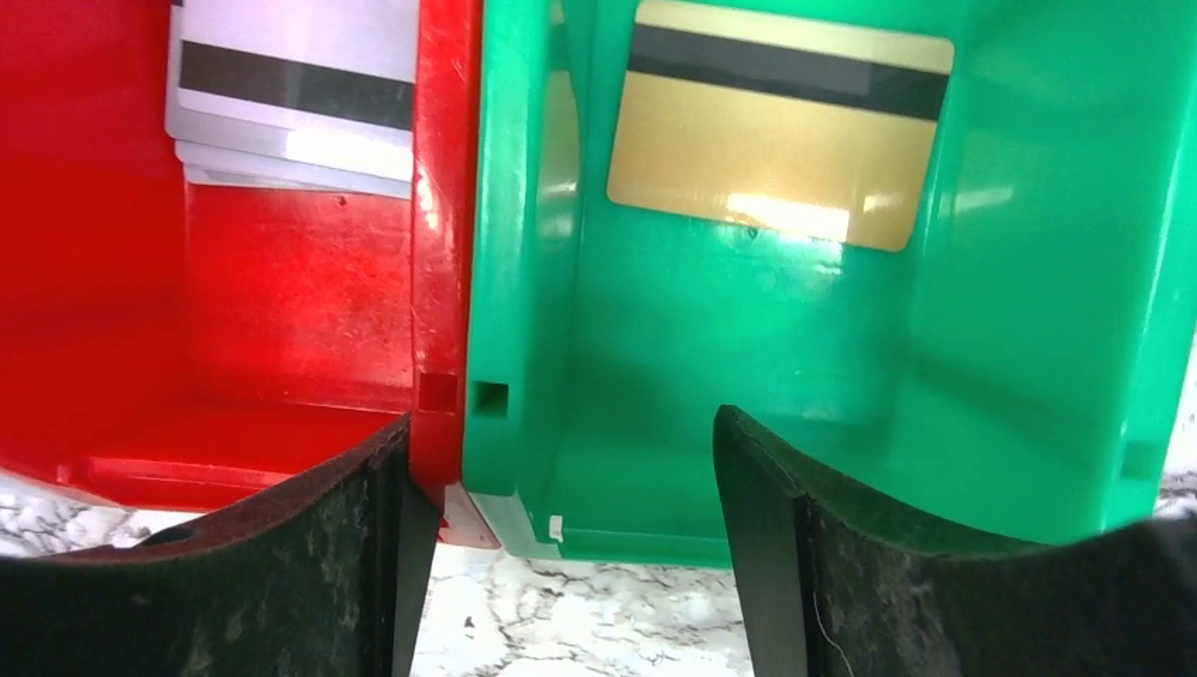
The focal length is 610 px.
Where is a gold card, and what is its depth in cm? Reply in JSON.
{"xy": [779, 109], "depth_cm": 16.4}
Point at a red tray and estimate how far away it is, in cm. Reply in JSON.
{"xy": [235, 318], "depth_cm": 18.2}
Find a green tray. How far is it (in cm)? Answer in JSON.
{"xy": [961, 366], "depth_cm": 15.7}
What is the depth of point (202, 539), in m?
0.07
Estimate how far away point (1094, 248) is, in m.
0.12
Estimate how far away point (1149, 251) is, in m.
0.11
